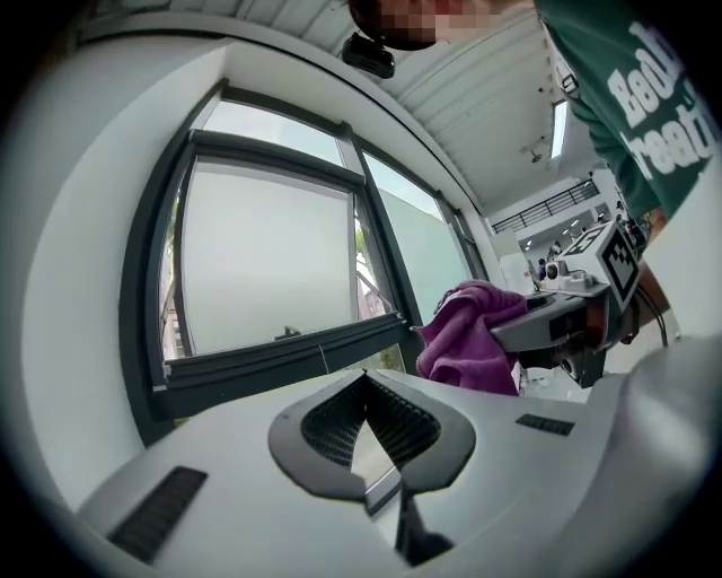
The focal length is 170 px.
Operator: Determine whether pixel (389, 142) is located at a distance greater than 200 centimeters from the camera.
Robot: no
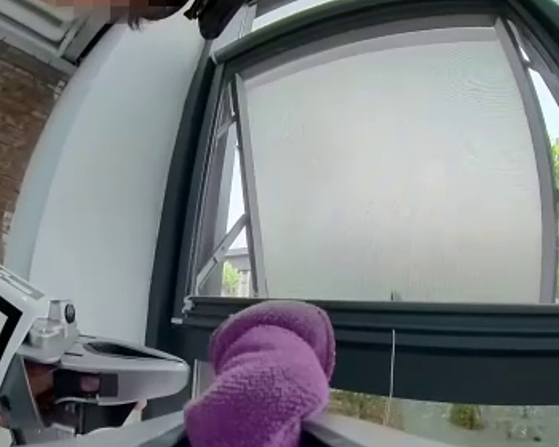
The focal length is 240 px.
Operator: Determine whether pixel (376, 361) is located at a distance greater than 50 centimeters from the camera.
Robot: no
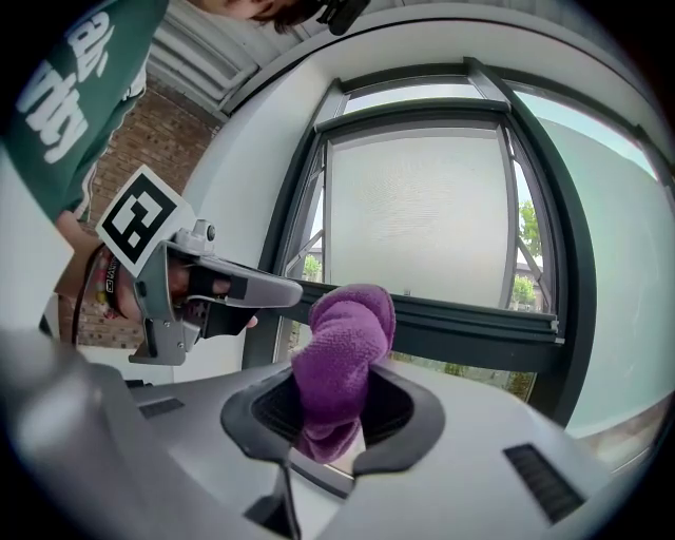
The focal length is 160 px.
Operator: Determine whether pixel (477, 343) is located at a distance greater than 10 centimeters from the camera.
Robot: yes
